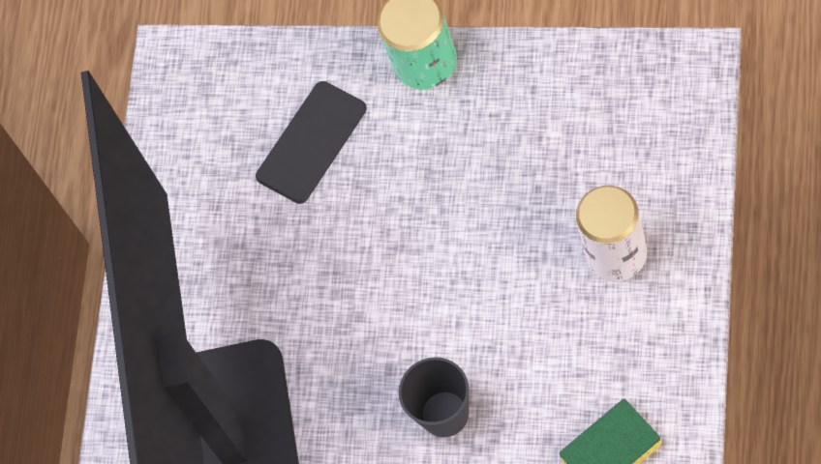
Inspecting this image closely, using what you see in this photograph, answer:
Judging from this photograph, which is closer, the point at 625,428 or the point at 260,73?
the point at 625,428

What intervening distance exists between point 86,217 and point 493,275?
1.094 m

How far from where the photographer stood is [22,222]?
3.507m

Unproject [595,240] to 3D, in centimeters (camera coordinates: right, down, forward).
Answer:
(19.4, 0.9, 275.0)

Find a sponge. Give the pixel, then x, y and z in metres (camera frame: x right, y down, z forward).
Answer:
(614, 439), at (0.214, 0.218, 2.765)

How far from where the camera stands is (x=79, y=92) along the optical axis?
12.787ft

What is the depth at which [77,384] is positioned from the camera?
3.723 m

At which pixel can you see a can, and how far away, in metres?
(611,233), 2.747 metres

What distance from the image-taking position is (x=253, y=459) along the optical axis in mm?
2836

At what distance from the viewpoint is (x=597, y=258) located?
2.799 m

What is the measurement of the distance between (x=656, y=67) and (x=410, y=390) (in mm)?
474

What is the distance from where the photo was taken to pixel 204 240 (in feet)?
9.691

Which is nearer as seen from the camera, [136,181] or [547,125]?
[136,181]

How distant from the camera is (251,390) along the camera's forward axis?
2.867 meters

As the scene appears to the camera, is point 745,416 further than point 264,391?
Yes

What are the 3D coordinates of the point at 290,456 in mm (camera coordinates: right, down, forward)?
(-129, 242, 2831)

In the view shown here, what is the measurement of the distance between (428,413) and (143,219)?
386mm

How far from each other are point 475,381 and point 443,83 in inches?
14.14

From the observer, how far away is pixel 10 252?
3459mm
